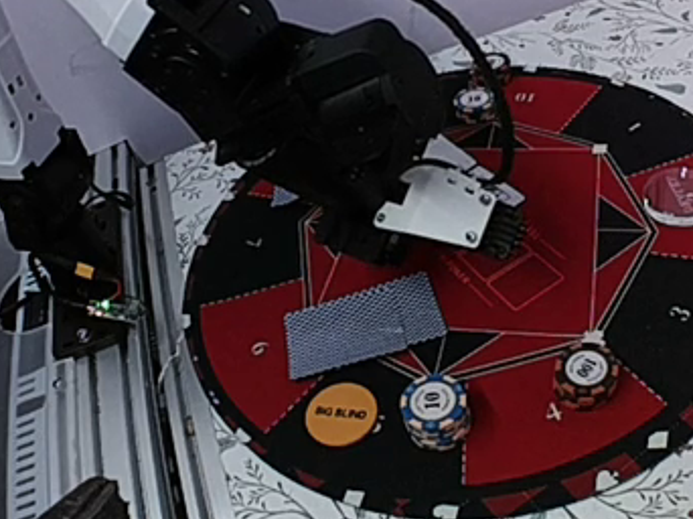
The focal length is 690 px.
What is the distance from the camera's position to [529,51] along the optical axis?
2.333 ft

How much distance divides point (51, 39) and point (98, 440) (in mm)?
442

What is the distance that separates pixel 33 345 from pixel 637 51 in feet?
2.179

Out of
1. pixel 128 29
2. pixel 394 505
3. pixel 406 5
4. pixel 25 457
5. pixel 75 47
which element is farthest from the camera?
pixel 406 5

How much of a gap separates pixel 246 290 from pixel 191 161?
22.0 centimetres

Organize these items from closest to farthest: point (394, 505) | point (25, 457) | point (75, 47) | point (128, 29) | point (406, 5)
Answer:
point (128, 29), point (394, 505), point (25, 457), point (75, 47), point (406, 5)

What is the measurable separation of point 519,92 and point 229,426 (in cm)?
42.4

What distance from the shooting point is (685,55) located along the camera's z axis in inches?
25.16

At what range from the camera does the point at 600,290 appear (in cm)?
46.7

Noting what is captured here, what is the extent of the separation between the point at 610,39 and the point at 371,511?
558mm

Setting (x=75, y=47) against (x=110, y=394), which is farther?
(x=75, y=47)

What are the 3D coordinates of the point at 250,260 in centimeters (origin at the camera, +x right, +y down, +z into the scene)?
(-8.1, 0.1, 58.4)

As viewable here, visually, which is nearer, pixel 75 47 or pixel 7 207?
pixel 7 207

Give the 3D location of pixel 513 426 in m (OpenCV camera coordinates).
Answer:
(0.102, 0.106, 0.414)

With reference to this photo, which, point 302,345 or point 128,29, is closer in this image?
point 128,29

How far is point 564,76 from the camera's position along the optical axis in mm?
662

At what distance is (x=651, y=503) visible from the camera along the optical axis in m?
0.353

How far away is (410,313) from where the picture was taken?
497mm

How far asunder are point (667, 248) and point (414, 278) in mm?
192

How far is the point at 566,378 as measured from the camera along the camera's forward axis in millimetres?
409

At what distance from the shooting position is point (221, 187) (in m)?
0.671

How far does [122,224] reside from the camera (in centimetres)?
67.2

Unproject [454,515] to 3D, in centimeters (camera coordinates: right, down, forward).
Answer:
(6.0, 15.1, 38.5)
